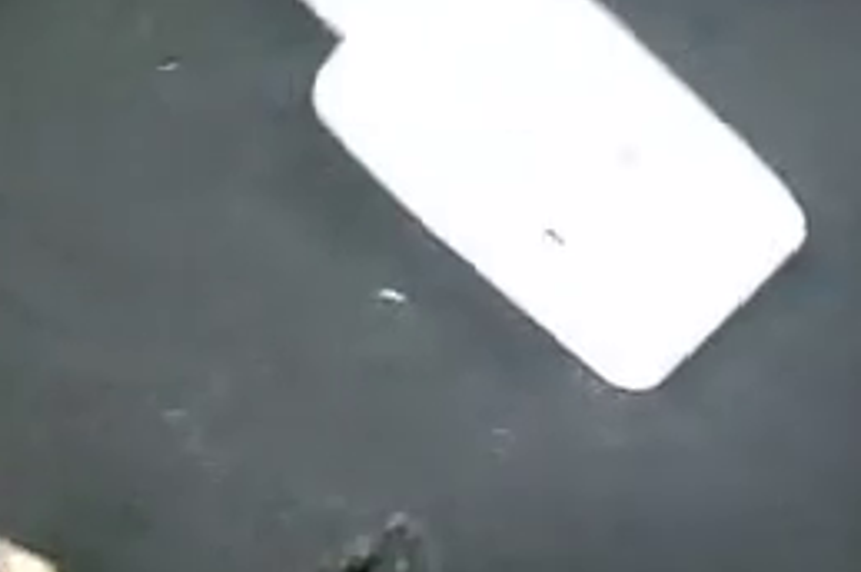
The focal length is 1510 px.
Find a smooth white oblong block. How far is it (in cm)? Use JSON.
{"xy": [556, 151], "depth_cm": 18.2}
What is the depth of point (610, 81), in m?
0.179
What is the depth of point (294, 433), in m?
0.197
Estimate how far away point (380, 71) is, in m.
0.177
